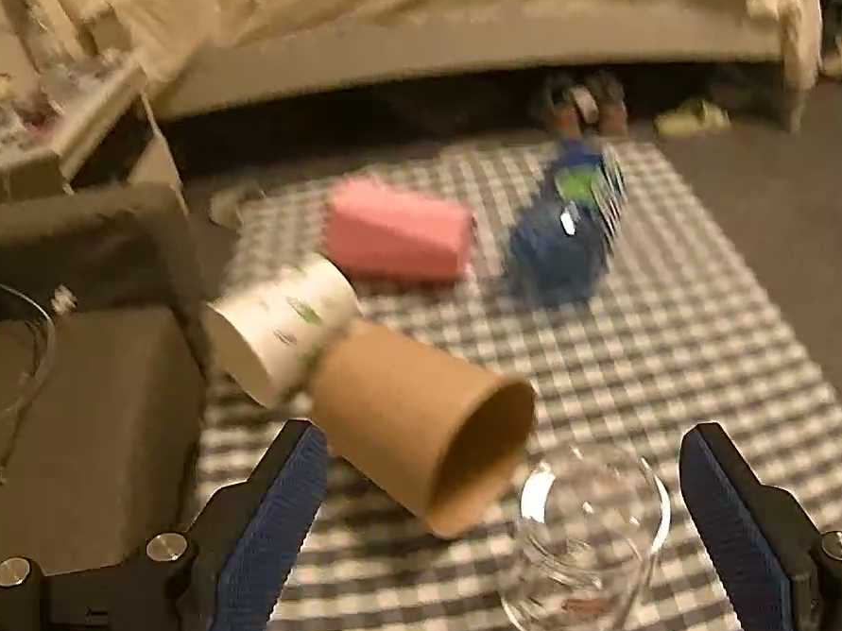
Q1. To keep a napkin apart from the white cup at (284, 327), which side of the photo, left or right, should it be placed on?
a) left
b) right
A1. b) right

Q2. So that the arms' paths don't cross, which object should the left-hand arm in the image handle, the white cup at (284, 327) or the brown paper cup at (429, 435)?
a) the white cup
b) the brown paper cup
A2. a) the white cup

